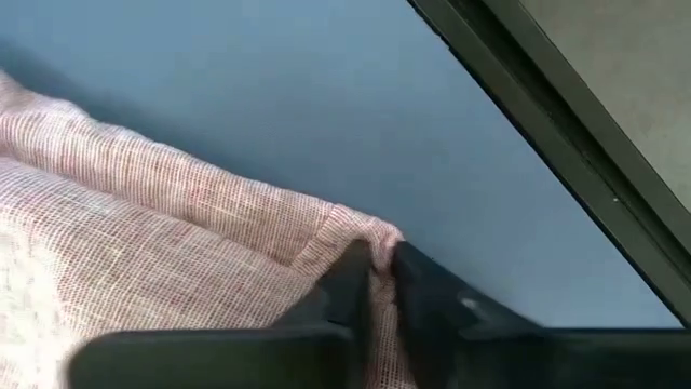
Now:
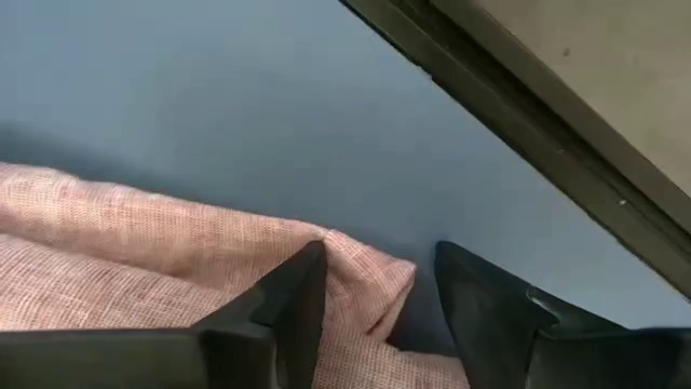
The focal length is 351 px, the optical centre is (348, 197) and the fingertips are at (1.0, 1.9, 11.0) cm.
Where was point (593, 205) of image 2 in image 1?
[589, 200]
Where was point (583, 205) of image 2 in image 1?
[580, 198]
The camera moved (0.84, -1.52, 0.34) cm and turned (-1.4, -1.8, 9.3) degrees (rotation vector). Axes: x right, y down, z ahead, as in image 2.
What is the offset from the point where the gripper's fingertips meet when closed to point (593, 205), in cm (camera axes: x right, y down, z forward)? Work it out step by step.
In image 1: (589, 200)
Lens distortion: small
Corrected for the turn = (589, 200) rotated by (1.4, 1.8, -9.3) degrees = (602, 151)
Disparity in y = 151 − 205 = -54 px
Pixels from centre = 151 − 197 = -46 px
Depth = (focal length × move down − pixels from centre × move ahead) / disparity = (351 × (-1.52) − (-46) × 0.34) / (-54) = (-533.52 − (-15.64)) / (-54) = -517.88 / (-54) = 9.6 cm
Right of the camera = (x − centre x) × depth / focal length = (593 − 348) × 9.6 / 351 = 6.7 cm
Down from the camera = (y − centre y) × depth / focal length = (205 − 197) × 9.6 / 351 = 0.2 cm
Offset = (right, down, depth) − fingertips = (6.7, 0.2, 9.6) − (1.0, 1.9, 11.0) = (5.7, -1.7, -1.4) cm
Between the fingers? no
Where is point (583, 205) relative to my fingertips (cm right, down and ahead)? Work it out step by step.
In image 1: (580, 198)
Lens distortion: small
Corrected for the turn = (580, 198) rotated by (1.4, 1.8, -9.3) degrees = (593, 150)
Disparity in y = 150 − 205 = -55 px
Pixels from centre = 150 − 197 = -47 px
Depth = (focal length × move down − pixels from centre × move ahead) / disparity = (351 × (-1.52) − (-47) × 0.34) / (-55) = (-533.52 − (-15.98)) / (-55) = -517.54 / (-55) = 9.4 cm
Right of the camera = (x − centre x) × depth / focal length = (583 − 348) × 9.4 / 351 = 6.3 cm
Down from the camera = (y − centre y) × depth / focal length = (205 − 197) × 9.4 / 351 = 0.2 cm
Offset = (right, down, depth) − fingertips = (6.3, 0.2, 9.4) − (1.0, 1.9, 11.0) = (5.3, -1.7, -1.6) cm
Between the fingers? no
